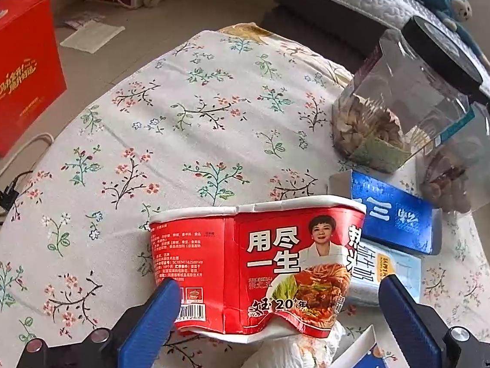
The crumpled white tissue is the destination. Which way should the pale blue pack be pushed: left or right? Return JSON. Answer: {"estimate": "left"}
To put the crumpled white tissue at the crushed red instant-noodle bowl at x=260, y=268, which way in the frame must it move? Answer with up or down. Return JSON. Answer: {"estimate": "up"}
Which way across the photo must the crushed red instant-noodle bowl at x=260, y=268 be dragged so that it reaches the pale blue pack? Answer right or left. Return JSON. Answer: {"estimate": "right"}
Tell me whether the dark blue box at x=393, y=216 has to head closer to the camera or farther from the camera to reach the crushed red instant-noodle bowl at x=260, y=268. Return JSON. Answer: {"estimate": "closer"}
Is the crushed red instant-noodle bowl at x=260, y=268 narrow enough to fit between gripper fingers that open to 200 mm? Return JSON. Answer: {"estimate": true}
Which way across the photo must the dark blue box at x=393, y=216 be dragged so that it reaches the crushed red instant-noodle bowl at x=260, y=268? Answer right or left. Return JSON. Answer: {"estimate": "left"}
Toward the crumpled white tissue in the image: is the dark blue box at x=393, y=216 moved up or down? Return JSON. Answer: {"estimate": "down"}
